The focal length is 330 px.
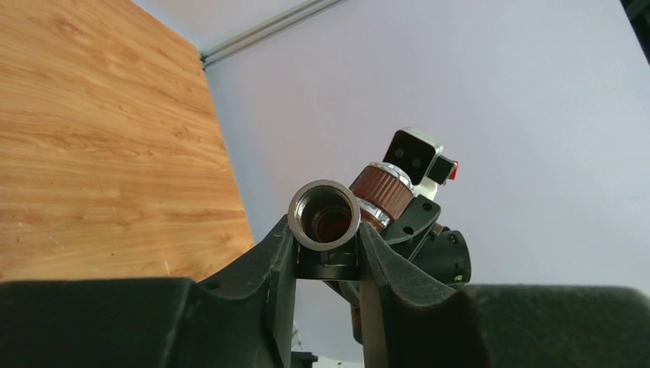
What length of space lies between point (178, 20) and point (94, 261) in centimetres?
60.3

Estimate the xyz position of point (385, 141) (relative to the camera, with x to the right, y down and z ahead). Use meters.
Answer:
(0.133, -0.110, 0.798)

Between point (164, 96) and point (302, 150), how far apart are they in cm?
33.7

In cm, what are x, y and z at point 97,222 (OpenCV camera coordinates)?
(-29.8, 4.5, 41.9)

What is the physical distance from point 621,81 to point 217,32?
3.058 feet

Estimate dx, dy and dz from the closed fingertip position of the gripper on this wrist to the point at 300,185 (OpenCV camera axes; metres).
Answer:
(-0.078, -0.022, 0.698)

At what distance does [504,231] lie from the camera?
0.72 meters

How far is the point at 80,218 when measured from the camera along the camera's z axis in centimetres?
39.9

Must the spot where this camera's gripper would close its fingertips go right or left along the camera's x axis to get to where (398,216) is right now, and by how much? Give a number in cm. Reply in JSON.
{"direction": "right", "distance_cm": 5.1}

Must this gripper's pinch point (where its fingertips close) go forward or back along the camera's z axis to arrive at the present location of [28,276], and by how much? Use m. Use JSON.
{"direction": "forward", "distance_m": 0.179}

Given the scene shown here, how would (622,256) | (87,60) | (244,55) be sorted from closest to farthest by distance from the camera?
(87,60) → (622,256) → (244,55)

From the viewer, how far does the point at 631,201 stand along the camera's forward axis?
0.67 meters

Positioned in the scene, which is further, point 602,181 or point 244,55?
point 244,55

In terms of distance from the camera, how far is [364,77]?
81.9cm

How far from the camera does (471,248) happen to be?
739 mm

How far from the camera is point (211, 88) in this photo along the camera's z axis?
92.4 cm

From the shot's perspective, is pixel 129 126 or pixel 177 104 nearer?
pixel 129 126

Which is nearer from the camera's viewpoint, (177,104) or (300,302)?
(177,104)

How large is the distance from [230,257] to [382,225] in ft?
1.73

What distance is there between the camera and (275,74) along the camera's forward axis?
2.885 ft

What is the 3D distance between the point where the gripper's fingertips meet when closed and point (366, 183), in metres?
0.08

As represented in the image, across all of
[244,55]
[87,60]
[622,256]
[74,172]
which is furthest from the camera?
[244,55]

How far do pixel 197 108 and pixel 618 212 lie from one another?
92.8cm

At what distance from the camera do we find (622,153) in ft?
2.22

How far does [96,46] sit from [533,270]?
92.3cm

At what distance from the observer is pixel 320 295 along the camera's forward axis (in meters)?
0.82

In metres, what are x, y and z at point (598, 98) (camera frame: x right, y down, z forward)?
(0.566, -0.188, 0.691)
